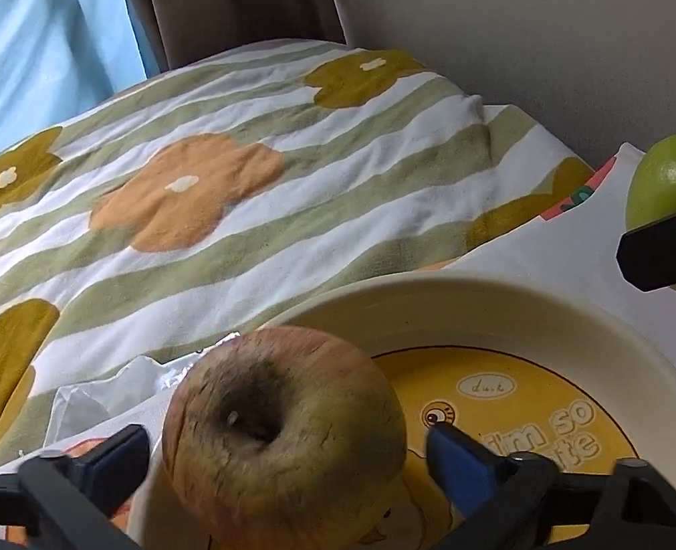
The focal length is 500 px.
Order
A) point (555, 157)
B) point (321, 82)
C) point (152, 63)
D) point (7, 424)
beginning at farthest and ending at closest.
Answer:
point (152, 63) > point (321, 82) > point (555, 157) > point (7, 424)

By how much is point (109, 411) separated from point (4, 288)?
40.3cm

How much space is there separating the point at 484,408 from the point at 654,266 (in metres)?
0.098

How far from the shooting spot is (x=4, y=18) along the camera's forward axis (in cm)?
99.1

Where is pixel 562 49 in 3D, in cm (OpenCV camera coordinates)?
(39.3, -39.1, 73.7)

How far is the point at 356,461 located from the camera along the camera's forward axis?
123 millimetres

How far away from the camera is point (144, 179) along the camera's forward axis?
2.399 feet

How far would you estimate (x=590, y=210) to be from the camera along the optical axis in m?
0.271

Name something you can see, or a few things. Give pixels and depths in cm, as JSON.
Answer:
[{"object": "brownish apple", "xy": [285, 442], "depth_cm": 12.6}]

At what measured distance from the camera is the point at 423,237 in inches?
21.03

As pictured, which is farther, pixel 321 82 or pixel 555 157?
pixel 321 82

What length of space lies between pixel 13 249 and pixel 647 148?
1.028m

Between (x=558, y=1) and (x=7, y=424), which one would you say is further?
(x=558, y=1)

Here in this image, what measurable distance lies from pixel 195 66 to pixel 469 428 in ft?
3.466

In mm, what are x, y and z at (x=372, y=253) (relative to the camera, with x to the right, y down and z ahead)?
(37, -22, 524)

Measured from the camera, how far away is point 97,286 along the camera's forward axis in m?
0.561

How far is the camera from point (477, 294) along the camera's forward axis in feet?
0.650

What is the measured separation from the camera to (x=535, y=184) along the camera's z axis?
0.565 meters
